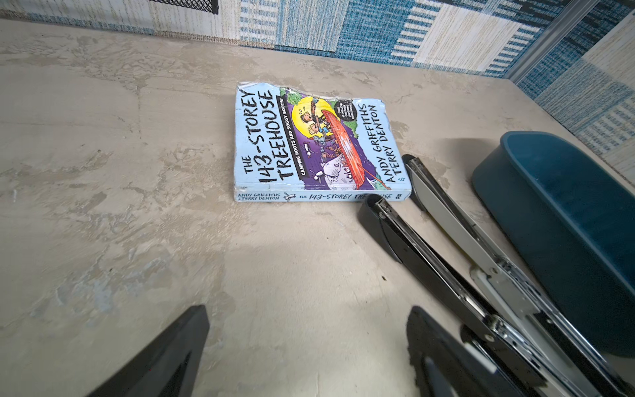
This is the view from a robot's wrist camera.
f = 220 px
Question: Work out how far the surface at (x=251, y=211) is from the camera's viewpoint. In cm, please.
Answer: Approximately 21.7 cm.

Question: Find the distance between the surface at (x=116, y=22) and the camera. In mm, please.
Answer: Close to 348 mm.

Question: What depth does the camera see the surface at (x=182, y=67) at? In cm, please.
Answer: It's 31.4 cm away.

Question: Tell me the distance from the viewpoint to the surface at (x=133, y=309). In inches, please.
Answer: That's 6.2 in.

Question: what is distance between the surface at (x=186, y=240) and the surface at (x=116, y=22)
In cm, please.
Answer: 38.1 cm

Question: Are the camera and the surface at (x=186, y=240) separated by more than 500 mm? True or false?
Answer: False.

